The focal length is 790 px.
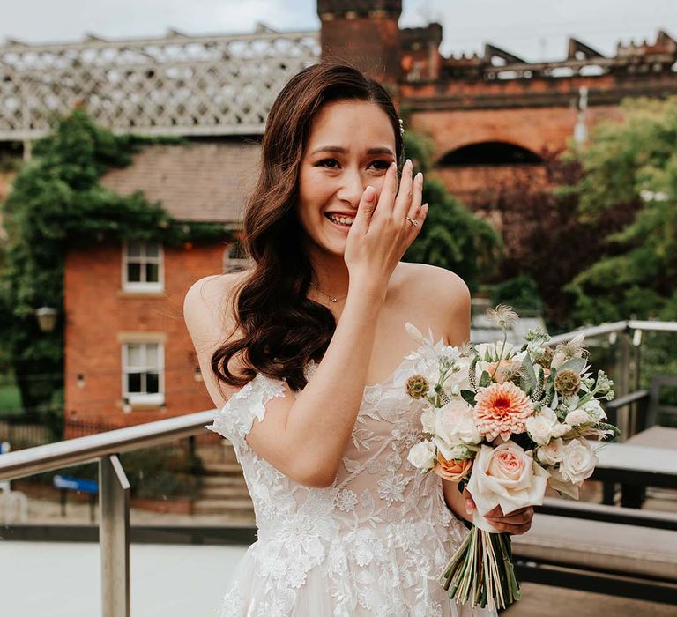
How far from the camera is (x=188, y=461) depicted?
2441 millimetres

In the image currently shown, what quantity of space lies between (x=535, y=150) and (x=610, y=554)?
64.8 ft

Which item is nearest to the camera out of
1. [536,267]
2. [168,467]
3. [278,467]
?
[278,467]

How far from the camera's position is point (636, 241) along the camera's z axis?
15.8m

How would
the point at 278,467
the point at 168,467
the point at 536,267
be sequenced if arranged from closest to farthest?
the point at 278,467, the point at 168,467, the point at 536,267

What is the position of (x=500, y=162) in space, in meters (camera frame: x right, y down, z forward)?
(5.08, -4.58, 24.66)

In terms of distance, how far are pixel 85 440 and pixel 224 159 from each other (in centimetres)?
1717

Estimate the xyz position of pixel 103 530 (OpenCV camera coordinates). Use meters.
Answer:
(-0.62, 0.59, 2.07)

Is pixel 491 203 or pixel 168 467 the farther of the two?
pixel 491 203

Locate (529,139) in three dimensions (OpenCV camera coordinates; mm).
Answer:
(5200, -4600, 21406)

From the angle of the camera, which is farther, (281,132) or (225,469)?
(225,469)

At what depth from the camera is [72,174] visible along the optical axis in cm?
1722

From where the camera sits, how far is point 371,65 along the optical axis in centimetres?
190

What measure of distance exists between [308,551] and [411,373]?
0.39 metres

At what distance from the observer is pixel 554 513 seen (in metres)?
2.96

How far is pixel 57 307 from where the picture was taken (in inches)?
723

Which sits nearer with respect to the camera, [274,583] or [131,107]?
[274,583]

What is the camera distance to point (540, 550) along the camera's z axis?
9.23 ft

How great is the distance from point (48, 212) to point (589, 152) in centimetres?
1182

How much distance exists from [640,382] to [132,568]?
4650mm

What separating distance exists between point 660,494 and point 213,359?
188 inches

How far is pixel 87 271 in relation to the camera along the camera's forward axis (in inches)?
703

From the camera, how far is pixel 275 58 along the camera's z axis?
19266mm
